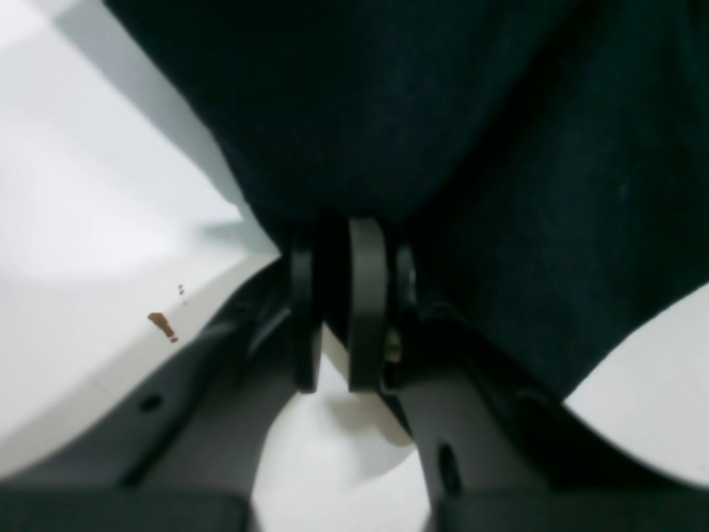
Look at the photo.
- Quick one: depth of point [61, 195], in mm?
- 96 mm
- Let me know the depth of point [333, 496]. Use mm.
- 125 mm
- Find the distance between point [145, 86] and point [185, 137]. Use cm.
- 1.5 cm
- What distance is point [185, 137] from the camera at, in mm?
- 99 mm
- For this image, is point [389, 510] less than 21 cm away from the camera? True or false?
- true
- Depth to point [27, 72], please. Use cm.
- 9.1 cm
